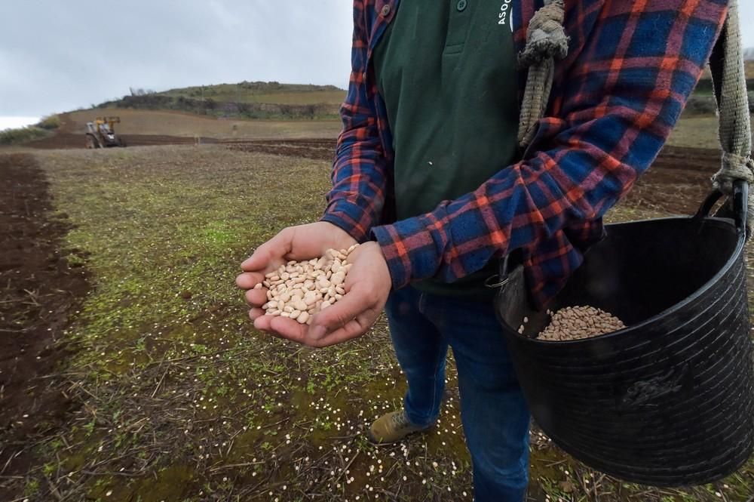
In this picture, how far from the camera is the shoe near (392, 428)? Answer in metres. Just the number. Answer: 1.336
